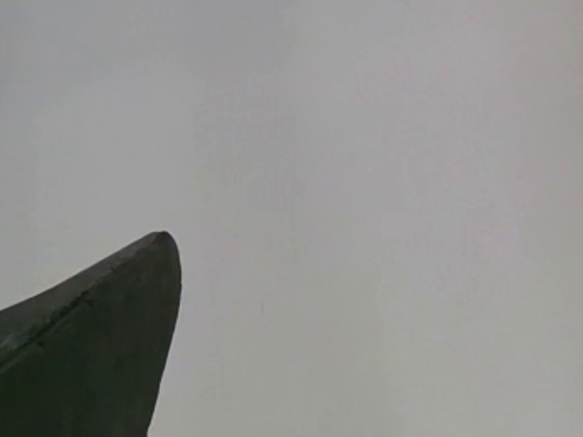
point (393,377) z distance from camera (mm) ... 427
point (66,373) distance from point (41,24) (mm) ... 453
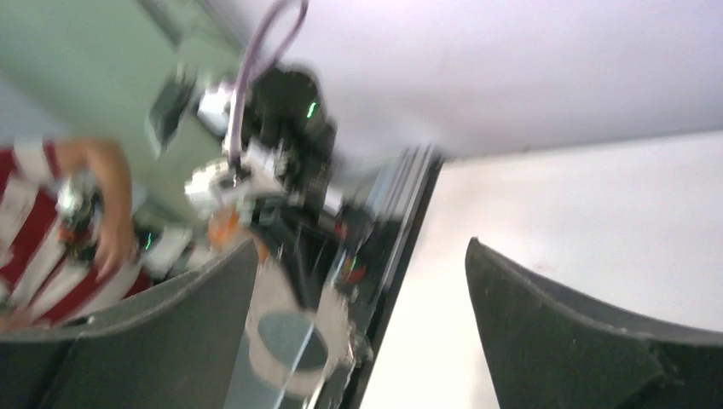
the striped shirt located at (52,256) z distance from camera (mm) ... 945
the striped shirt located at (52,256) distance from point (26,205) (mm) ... 142
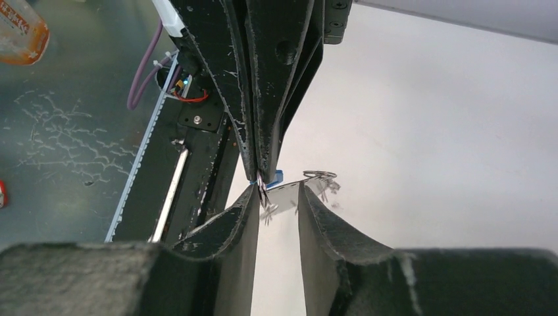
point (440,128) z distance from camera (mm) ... 512
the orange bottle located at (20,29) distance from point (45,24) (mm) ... 59
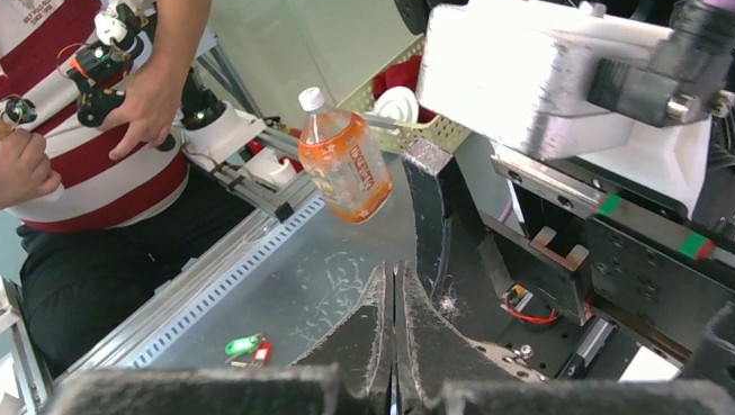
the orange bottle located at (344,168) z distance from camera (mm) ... 654
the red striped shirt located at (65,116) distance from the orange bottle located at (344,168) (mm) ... 504
